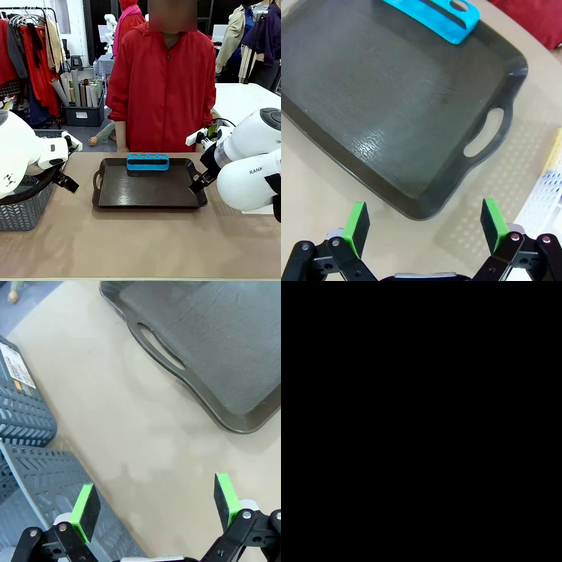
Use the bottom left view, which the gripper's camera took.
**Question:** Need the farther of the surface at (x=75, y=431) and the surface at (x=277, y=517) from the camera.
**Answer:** The surface at (x=75, y=431).

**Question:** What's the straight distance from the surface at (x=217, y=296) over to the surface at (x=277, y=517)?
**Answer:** 28 cm.

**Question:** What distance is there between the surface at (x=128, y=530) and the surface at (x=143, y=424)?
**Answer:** 13 cm.

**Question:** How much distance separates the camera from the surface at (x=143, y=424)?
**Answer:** 25 cm.

